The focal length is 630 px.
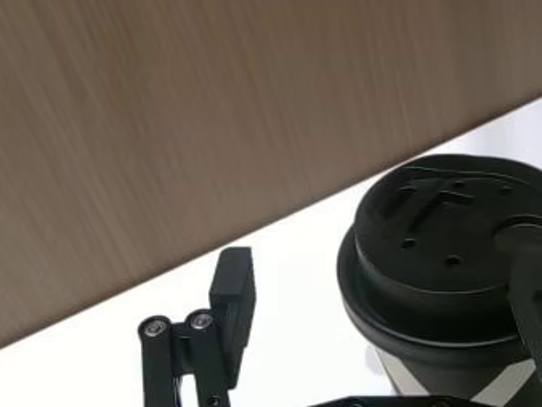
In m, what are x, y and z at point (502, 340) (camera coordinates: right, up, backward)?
(0.063, -0.038, -0.170)

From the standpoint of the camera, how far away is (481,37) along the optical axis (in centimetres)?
37.9

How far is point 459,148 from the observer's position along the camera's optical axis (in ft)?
1.309

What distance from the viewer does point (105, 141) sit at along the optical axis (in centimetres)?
33.5

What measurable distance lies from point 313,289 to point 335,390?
0.228ft

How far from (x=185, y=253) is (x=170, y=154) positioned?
0.063 metres

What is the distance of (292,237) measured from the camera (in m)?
0.382

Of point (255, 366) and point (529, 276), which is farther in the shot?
point (255, 366)

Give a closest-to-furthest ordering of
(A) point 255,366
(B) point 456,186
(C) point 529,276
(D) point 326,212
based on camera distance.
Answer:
(C) point 529,276 < (B) point 456,186 < (A) point 255,366 < (D) point 326,212

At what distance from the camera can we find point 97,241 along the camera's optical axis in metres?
0.358

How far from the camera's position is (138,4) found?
30.9cm

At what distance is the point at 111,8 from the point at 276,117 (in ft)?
0.346

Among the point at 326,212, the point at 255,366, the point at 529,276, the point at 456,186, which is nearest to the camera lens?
the point at 529,276

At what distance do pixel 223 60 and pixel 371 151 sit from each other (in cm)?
11.3

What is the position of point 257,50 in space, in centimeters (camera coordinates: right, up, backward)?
(-0.7, 8.2, -33.8)

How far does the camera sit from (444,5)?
360 millimetres

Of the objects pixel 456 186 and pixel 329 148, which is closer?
pixel 456 186

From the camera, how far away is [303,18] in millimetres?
337

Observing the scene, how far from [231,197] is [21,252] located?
0.362 feet

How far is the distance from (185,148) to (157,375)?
0.212 m

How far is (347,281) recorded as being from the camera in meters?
0.197

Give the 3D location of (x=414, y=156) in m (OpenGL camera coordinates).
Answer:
(0.094, 0.031, -0.405)

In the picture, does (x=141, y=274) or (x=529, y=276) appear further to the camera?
(x=141, y=274)
